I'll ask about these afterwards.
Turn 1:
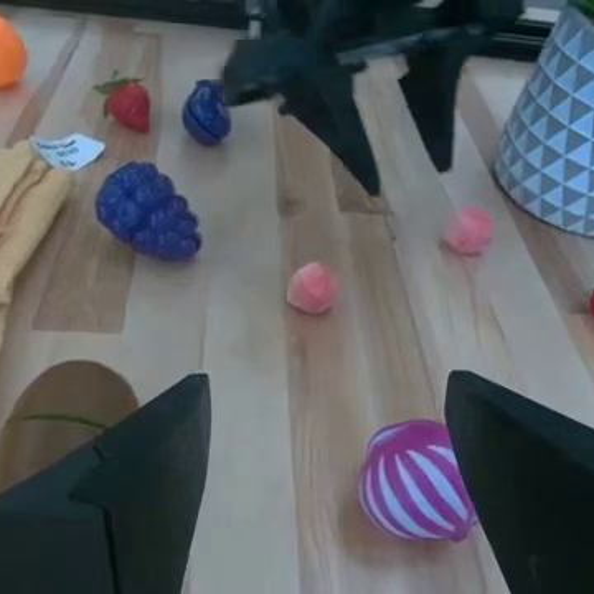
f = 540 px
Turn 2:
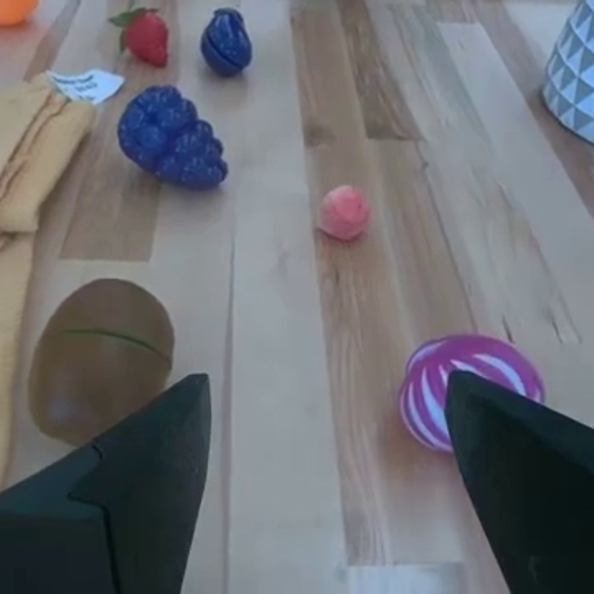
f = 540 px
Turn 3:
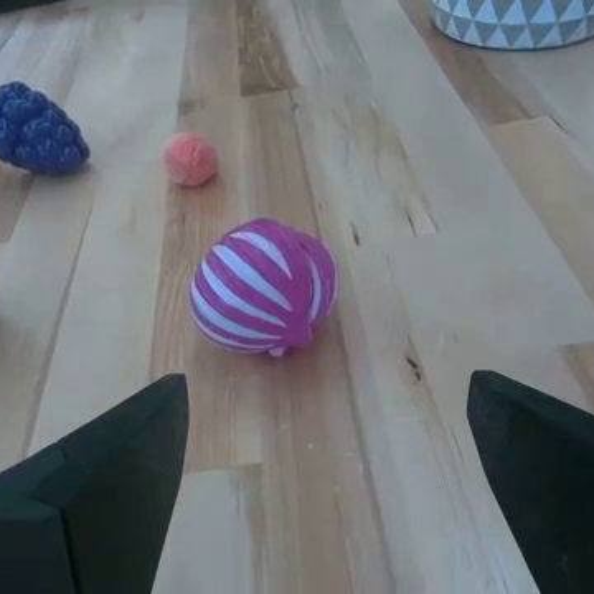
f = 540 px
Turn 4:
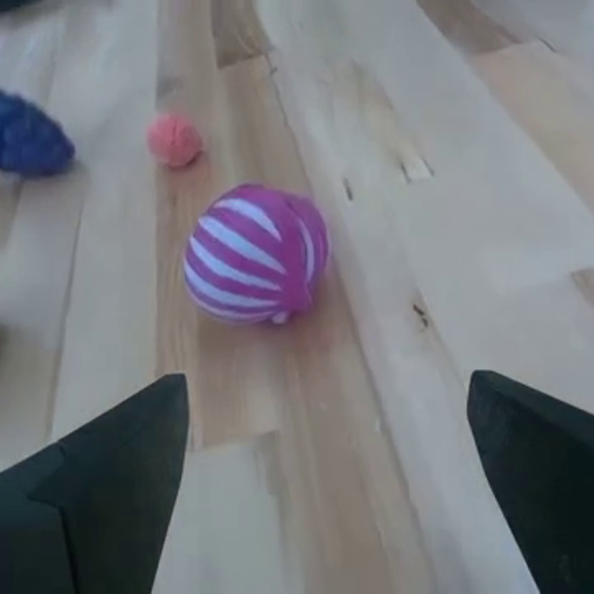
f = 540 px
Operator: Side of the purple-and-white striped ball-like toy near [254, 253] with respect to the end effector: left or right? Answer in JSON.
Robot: {"value": "left"}
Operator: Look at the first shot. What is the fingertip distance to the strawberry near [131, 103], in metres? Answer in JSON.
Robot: {"value_m": 0.351}
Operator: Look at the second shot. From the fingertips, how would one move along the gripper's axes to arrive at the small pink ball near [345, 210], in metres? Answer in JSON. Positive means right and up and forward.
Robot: {"right_m": 0.024, "up_m": 0.001, "forward_m": 0.187}
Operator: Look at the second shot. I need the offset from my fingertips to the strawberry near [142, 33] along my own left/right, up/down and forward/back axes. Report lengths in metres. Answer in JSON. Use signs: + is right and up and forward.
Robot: {"right_m": -0.108, "up_m": 0.100, "forward_m": 0.326}
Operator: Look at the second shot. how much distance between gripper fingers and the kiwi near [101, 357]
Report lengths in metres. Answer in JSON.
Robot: {"value_m": 0.110}
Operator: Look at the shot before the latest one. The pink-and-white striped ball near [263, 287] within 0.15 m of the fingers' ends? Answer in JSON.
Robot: {"value": true}
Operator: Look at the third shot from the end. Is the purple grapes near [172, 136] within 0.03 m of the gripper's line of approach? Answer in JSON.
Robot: {"value": false}
